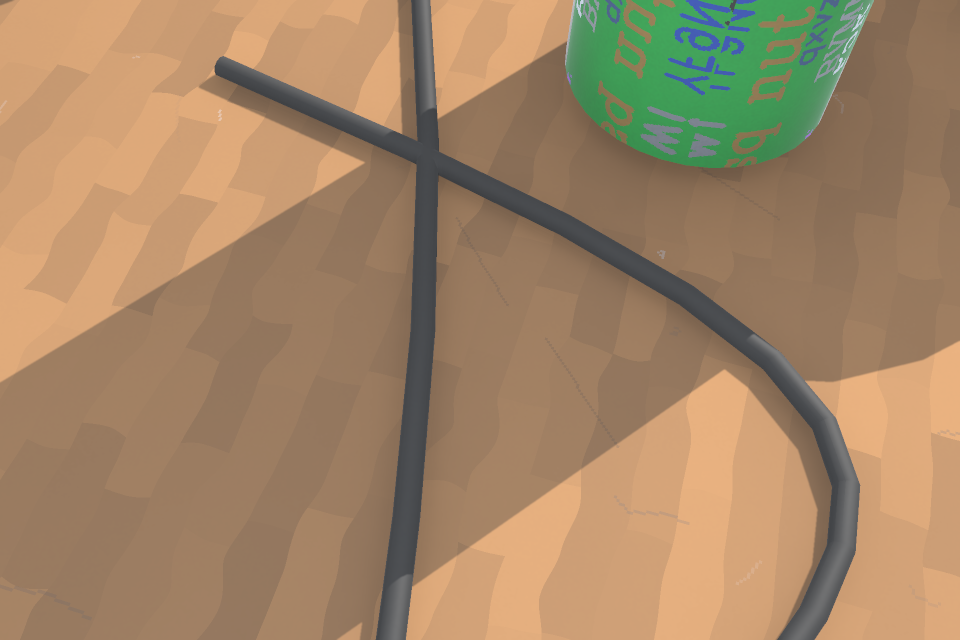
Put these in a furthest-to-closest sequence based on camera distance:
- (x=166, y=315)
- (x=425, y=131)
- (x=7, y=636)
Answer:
(x=425, y=131) > (x=166, y=315) > (x=7, y=636)

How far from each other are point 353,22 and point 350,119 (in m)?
0.04

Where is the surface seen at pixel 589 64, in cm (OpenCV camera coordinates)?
(2.5, -5.8, 23.1)

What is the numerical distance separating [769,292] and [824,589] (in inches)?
2.67

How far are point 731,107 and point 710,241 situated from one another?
0.098 feet

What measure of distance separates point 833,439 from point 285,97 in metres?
0.14

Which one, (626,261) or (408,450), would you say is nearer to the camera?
(408,450)

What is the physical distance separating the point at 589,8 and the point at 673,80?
25 mm

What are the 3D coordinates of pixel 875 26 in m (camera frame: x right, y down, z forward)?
(0.105, -0.078, 0.273)

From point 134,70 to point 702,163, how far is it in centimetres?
13.8

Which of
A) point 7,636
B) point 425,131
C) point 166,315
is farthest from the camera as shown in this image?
point 425,131

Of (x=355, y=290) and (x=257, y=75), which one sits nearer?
(x=355, y=290)

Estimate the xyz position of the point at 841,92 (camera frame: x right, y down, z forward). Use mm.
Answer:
(91, -57, 258)

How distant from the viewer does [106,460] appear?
0.629 feet

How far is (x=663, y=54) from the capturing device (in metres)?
0.21

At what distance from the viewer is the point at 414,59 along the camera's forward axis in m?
0.25

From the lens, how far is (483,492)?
0.629ft

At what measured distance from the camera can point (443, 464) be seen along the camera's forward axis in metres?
0.20

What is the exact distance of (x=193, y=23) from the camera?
261 mm

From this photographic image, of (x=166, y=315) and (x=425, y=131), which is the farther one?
(x=425, y=131)

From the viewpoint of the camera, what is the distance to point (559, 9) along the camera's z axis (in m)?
0.27

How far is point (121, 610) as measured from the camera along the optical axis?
0.18 m

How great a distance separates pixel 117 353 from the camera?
0.20 m
